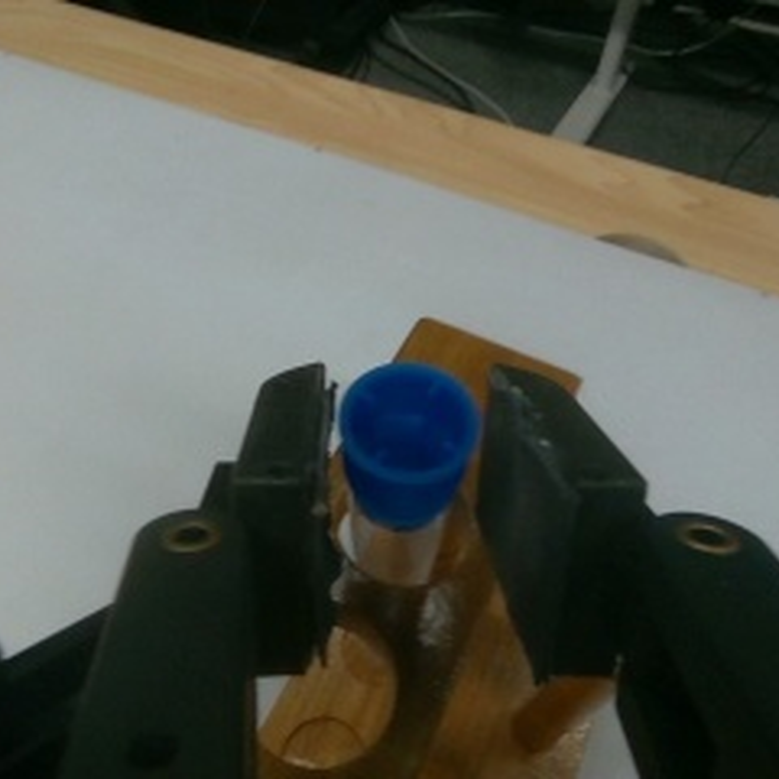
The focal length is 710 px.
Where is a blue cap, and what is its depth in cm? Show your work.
Position in the image: (407, 417)
Opposite edges: (408, 365), (408, 527)
Apparent size = 527 - 365 = 162 px
Actual size: about 1.6 cm
Depth = focal length * actual size / apparent size = 710 * 1.6 / 162 = 7.0 cm
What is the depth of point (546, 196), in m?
0.345
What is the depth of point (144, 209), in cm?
30.4
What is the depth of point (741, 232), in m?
0.330
